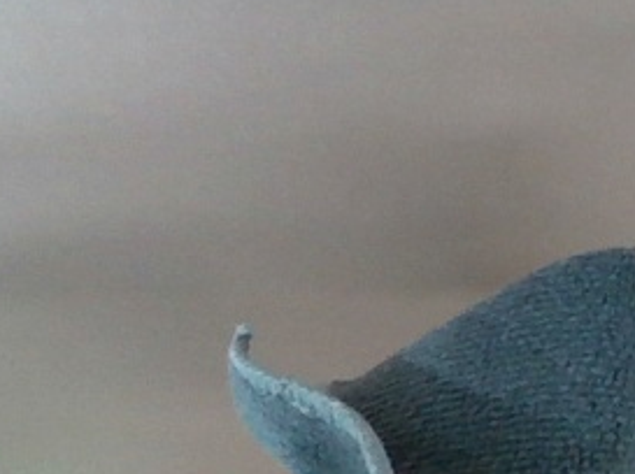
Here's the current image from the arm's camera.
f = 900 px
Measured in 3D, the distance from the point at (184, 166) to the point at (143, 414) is 21.5 centimetres.
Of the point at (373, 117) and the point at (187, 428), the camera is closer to the point at (373, 117).
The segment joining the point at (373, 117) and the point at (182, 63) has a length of 12.5 centimetres.
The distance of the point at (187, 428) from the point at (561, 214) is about 34.0 centimetres.
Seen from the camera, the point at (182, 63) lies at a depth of 56.2 centimetres.
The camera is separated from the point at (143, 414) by 70.3 centimetres.
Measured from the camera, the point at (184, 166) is 59.2 centimetres away.
